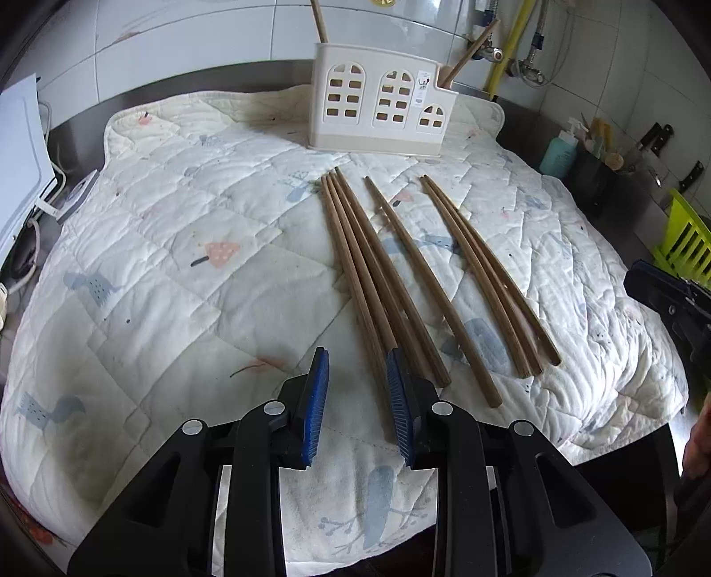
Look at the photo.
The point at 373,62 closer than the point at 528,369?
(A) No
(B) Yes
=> A
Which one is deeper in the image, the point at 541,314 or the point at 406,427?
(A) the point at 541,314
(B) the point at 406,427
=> A
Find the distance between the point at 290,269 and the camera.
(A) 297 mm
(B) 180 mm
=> B
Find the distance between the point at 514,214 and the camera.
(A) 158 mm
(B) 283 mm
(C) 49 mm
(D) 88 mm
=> B
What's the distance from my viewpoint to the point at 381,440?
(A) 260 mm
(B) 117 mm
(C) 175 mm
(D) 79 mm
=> B
